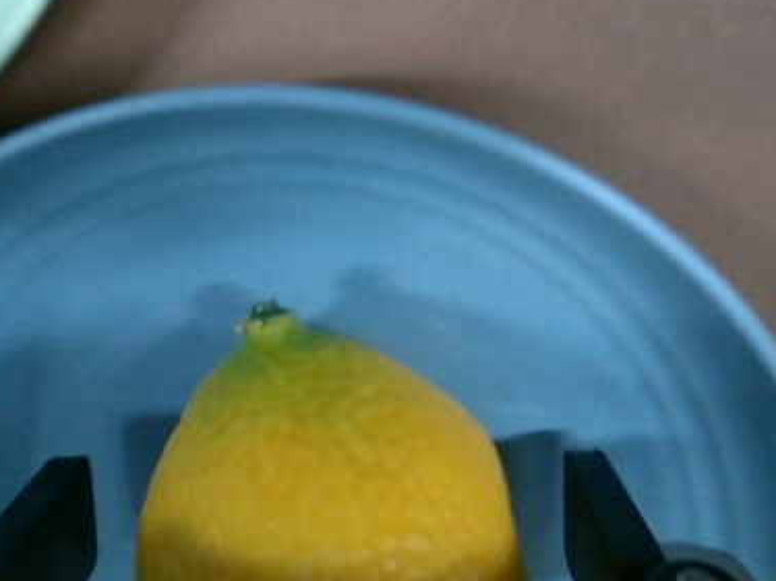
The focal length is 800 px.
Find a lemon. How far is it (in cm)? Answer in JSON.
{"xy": [325, 522], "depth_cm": 10.5}
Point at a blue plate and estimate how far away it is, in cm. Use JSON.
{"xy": [36, 313], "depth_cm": 14.6}
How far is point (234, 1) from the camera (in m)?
0.14
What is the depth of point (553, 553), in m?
0.15
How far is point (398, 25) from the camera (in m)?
0.14
